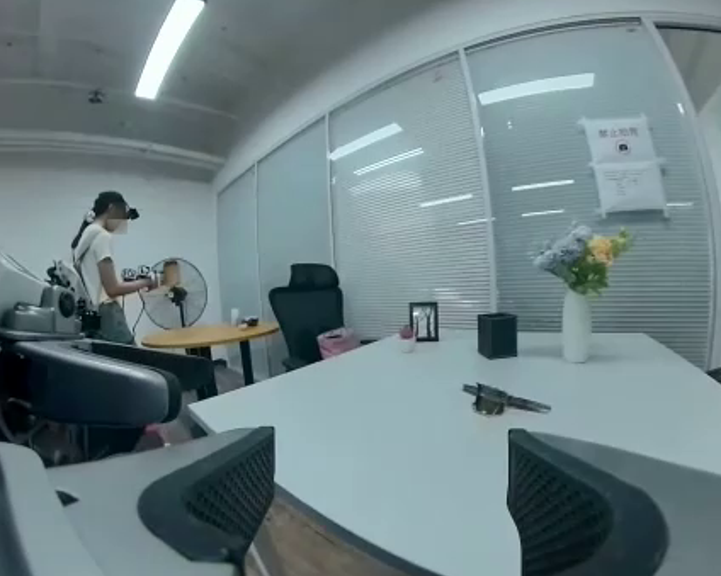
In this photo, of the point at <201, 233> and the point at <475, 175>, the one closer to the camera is the point at <475, 175>.
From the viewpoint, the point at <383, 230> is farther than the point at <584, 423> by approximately 1.32 metres.
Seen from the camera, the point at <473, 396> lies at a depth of 0.43 metres.
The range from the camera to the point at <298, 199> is 2.10 metres.
